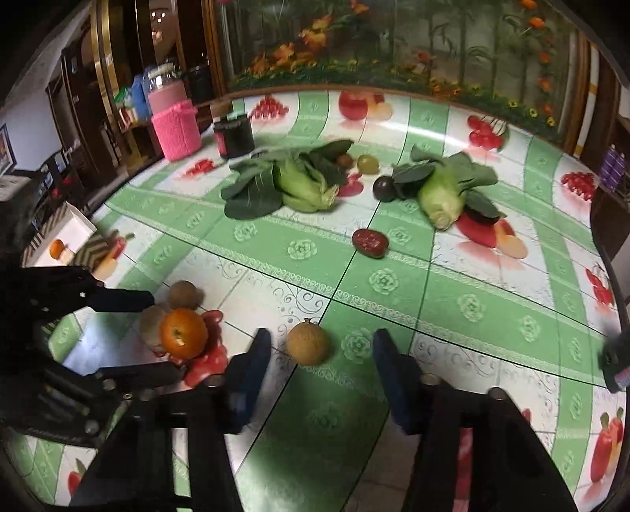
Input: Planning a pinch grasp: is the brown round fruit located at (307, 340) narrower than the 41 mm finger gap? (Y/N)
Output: Y
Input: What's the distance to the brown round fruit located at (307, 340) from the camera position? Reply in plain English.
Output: Along the camera's viewing axis, the brown round fruit located at (307, 340) is 120 mm out.
